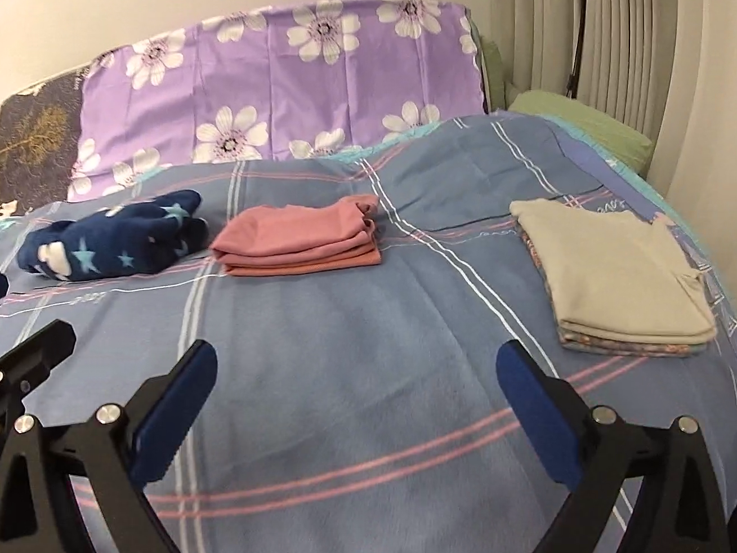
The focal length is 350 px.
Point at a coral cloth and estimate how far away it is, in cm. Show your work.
Position in the image: (268, 240)
Edges: (211, 247), (374, 229)
Size in pixels = √((374 − 211)² + (247 − 229)²) = 164 px
Actual size ≈ 20.3 cm
Depth = focal length × actual size ÷ size in pixels = 350 × 20.3 ÷ 164 = 43.3 cm
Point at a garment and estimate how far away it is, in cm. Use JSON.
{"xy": [146, 235], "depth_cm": 42.2}
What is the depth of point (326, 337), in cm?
32.7
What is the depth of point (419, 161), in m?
0.723
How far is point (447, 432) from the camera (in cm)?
23.4
